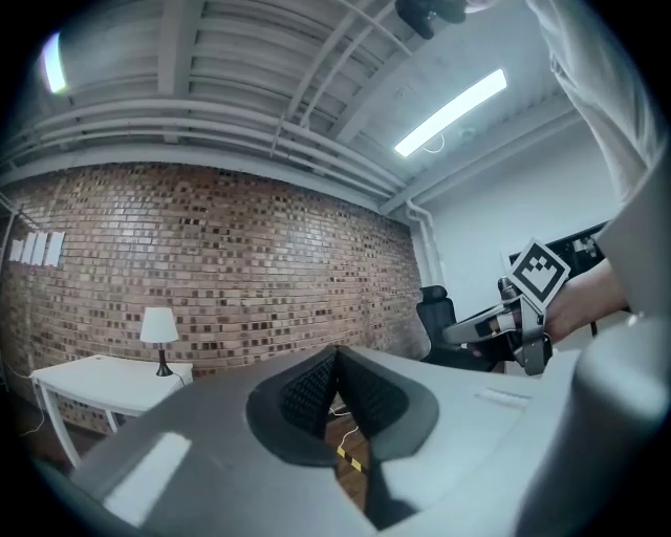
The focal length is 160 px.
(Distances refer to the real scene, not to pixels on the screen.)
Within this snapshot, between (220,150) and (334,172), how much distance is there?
124.6 centimetres

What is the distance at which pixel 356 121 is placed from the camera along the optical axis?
1177 mm

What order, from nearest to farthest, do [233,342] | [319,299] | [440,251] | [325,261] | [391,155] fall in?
[233,342] < [319,299] < [325,261] < [391,155] < [440,251]

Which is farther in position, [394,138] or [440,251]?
[440,251]

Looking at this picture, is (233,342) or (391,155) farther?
(391,155)

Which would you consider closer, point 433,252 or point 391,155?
point 391,155

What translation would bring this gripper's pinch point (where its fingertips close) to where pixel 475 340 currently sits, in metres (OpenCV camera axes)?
(0.167, 0.038, 0.038)

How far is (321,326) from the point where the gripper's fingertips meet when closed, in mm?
1316

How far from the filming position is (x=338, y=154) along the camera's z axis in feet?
5.335

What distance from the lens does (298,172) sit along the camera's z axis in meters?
1.646

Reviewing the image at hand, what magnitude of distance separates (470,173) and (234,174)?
104.52 inches

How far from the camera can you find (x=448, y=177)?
1.649m

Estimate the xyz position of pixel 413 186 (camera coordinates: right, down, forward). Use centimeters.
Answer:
(107.7, -111.0, 189.7)

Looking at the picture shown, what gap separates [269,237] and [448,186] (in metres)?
2.264

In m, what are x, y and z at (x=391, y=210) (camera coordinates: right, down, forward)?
(0.851, -0.855, 2.226)

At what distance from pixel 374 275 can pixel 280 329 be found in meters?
1.242

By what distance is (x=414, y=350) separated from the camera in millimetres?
1989

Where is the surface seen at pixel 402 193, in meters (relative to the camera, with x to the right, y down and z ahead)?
(0.958, -1.052, 2.038)

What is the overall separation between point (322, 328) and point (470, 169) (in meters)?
2.503

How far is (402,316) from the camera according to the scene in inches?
78.85

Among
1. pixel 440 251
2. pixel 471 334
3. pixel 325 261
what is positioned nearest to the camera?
pixel 471 334

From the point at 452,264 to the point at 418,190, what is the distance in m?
1.202

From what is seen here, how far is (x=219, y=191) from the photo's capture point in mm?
1107

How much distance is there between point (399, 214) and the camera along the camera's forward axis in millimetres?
2408

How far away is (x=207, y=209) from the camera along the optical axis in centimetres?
102.2

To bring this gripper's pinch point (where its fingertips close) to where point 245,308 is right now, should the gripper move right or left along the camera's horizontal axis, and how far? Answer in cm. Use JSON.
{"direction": "left", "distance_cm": 65.4}

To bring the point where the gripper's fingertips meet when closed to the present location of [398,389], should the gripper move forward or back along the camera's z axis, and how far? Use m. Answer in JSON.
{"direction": "back", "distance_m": 0.050}
